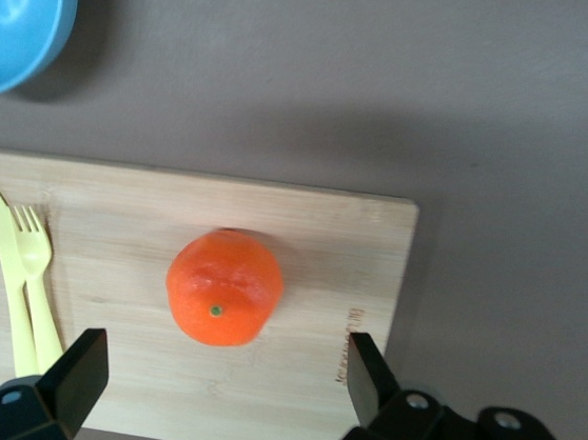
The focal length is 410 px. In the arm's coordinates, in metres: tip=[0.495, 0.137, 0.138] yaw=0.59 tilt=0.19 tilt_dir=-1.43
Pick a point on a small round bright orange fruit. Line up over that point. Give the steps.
Small round bright orange fruit: pixel (226, 287)
Where the gripper would land: (248, 266)
Error right in the image ≈ -0.013 m
Error up in the image ≈ -0.010 m
Image right, in the arm's axes = (cos(yaw), sin(yaw)) = (cos(0.59), sin(0.59)) = (0.831, 0.556)
Image up, in the arm's axes = (-sin(yaw), cos(yaw)) = (-0.556, 0.831)
Move = error right × image right + error up × image up = -0.013 × (0.831, 0.556) + (-0.010) × (-0.556, 0.831) = (-0.005, -0.016) m
Target = tip + move = (0.495, 0.137) + (-0.005, -0.016) = (0.490, 0.121) m
Length of the move = √((-0.005)² + (-0.016)²) = 0.017 m
Lined up to begin with (within 0.02 m)? 0.017 < 0.02, so yes
